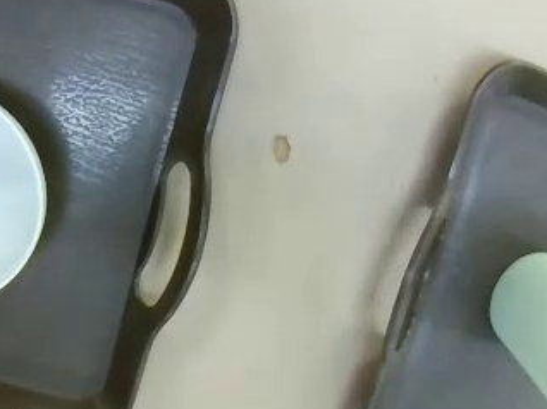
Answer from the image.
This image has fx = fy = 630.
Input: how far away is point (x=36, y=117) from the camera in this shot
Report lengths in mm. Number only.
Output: 334
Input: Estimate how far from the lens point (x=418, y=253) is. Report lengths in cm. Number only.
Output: 35.5
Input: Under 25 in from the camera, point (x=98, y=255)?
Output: yep
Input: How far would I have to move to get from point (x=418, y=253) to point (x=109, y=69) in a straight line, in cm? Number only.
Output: 20.1
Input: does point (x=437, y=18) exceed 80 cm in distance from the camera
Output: nope
